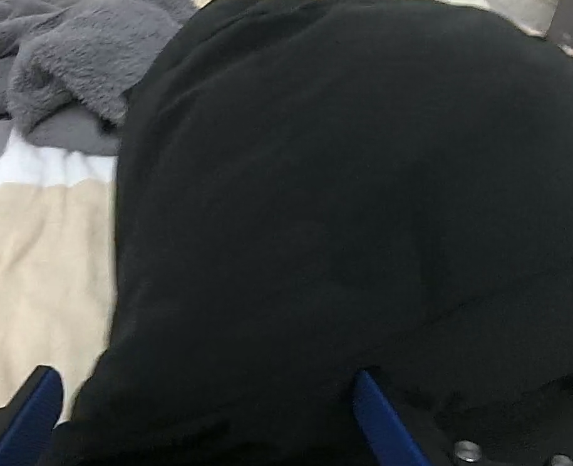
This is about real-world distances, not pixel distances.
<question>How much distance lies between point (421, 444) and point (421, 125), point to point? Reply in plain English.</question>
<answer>The distance separating point (421, 444) and point (421, 125) is roughly 8.4 centimetres.</answer>
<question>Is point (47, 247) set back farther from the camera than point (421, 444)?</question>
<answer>yes</answer>
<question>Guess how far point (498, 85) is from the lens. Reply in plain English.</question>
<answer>Point (498, 85) has a depth from the camera of 10.5 centimetres.</answer>
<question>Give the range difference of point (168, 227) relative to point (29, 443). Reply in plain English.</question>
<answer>In this image, point (168, 227) is behind point (29, 443) by roughly 4.4 centimetres.</answer>
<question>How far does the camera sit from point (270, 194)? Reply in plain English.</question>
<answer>The scene depth at point (270, 194) is 10.7 centimetres.</answer>
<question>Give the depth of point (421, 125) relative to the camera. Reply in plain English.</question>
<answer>The camera sees point (421, 125) at a depth of 10.5 centimetres.</answer>
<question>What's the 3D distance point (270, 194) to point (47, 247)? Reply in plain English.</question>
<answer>The segment joining point (270, 194) and point (47, 247) has a length of 18.3 centimetres.</answer>
